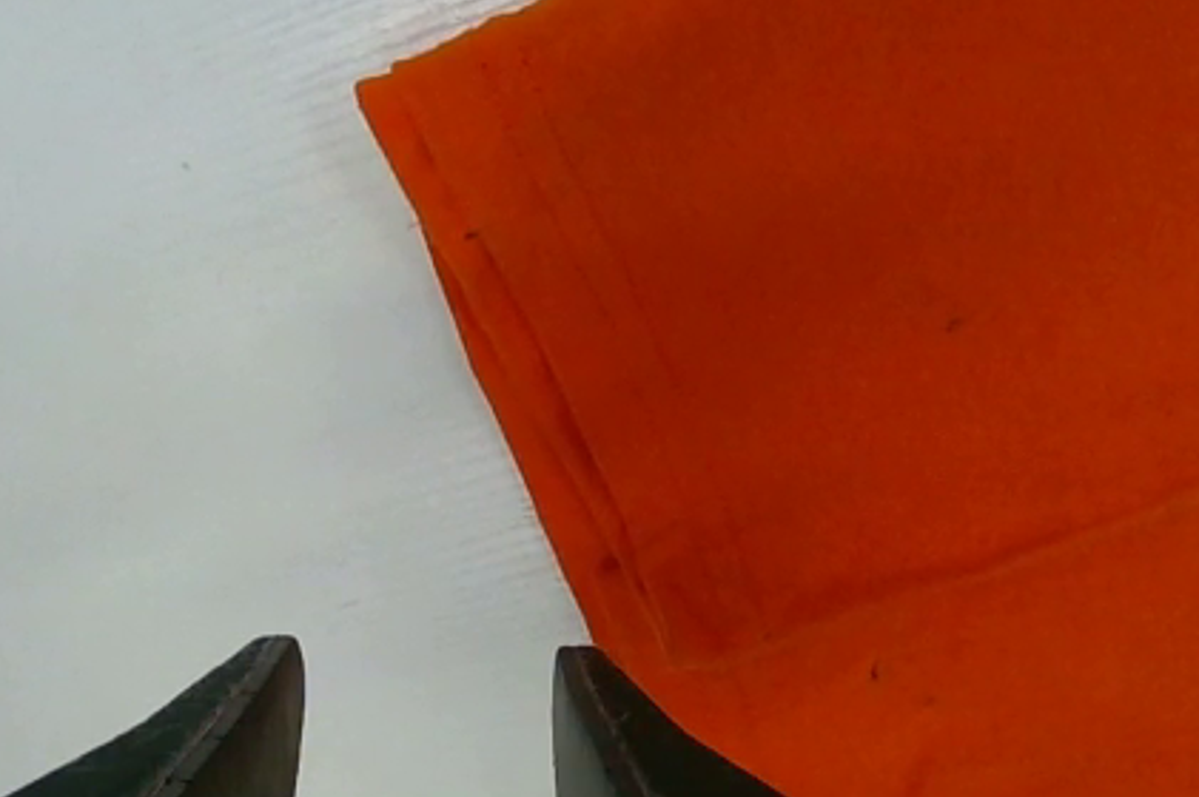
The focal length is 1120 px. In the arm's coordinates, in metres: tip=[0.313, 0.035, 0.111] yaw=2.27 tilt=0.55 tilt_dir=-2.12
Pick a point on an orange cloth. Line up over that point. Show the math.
Orange cloth: pixel (912, 231)
Going straight down, the gripper lands at: (528, 463)
Gap right in the picture ≈ 0.069 m
Gap up in the picture ≈ 0.049 m
Picture right, in the arm's axes = (cos(yaw), sin(yaw)) = (cos(2.27), sin(2.27)) = (-0.644, 0.765)
Picture up, in the arm's axes = (-sin(yaw), cos(yaw)) = (-0.765, -0.644)
Move = gap right · picture right + gap up · picture up = 0.069 · (-0.644, 0.765) + 0.049 · (-0.765, -0.644) = (-0.082, 0.021) m
New position = tip + move = (0.313, 0.035) + (-0.082, 0.021) = (0.231, 0.056) m
Distance to move = √((-0.082)² + 0.021²) = 0.085 m
Lined up already (within 0.02 m)? 0.085 ≥ 0.02, so no
